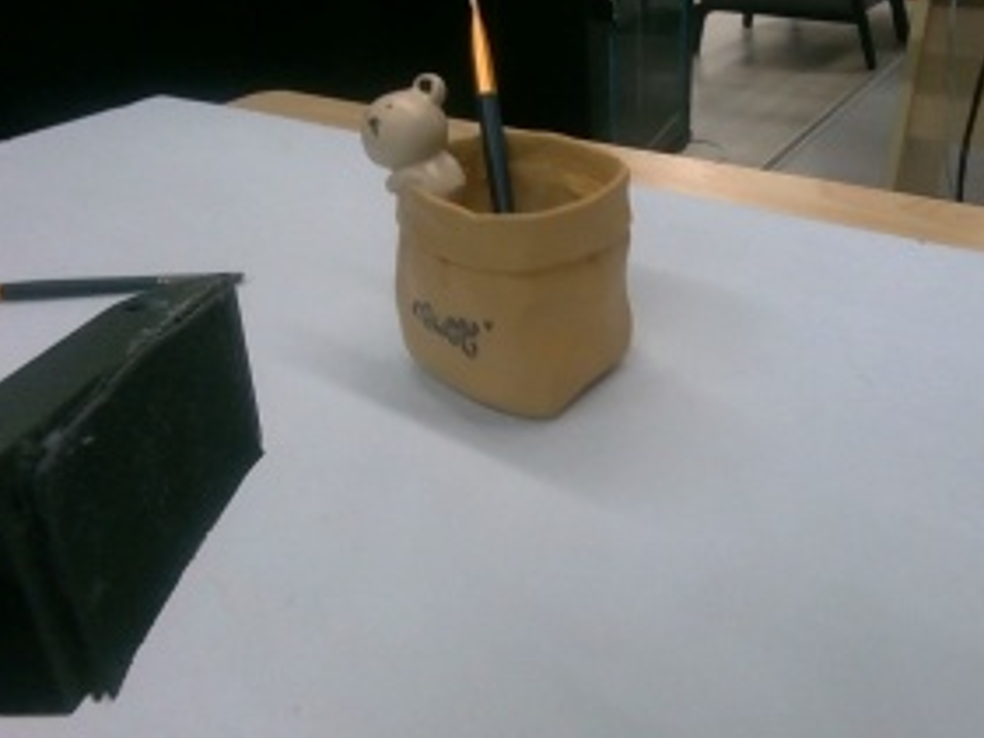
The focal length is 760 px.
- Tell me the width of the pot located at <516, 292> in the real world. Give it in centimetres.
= 7.8
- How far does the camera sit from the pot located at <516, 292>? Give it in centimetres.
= 23.3
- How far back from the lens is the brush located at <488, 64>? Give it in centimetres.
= 27.7
